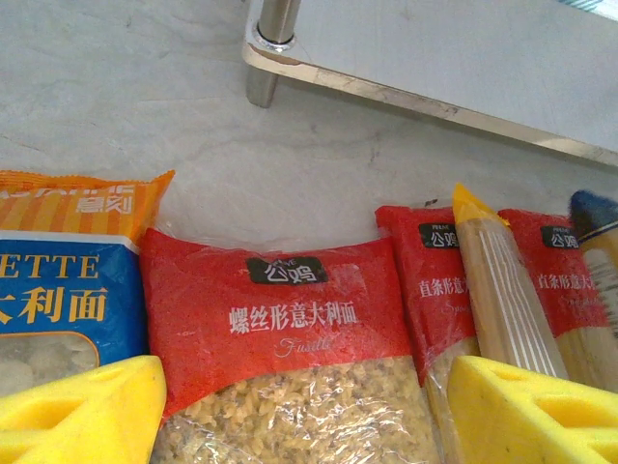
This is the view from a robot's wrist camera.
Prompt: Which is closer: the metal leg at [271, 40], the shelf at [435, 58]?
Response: The metal leg is closer to the camera.

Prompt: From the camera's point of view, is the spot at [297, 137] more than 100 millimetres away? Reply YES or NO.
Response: YES

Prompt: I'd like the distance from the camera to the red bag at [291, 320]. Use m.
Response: The camera is 0.206 metres from the red bag at [291, 320].

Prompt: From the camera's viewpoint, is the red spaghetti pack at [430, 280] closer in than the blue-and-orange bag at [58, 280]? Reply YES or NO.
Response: NO

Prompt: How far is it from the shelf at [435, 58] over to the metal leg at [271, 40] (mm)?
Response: Approximately 138 millimetres.

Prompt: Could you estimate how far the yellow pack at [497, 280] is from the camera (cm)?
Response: Depth: 25.3 centimetres.

